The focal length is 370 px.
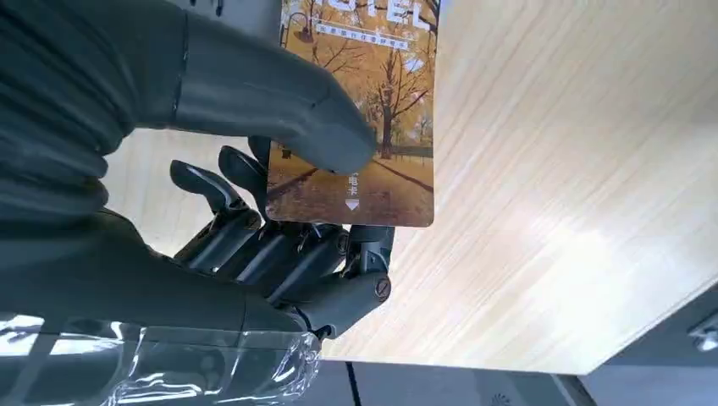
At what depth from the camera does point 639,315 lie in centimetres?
43.7

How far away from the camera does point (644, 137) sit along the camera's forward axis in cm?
25.7

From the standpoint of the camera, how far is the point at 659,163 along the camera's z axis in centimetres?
27.6

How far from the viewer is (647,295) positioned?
40.8 cm

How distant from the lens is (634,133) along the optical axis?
0.830ft

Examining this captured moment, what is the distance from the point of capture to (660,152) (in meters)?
0.27

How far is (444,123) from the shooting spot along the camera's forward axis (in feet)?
0.74
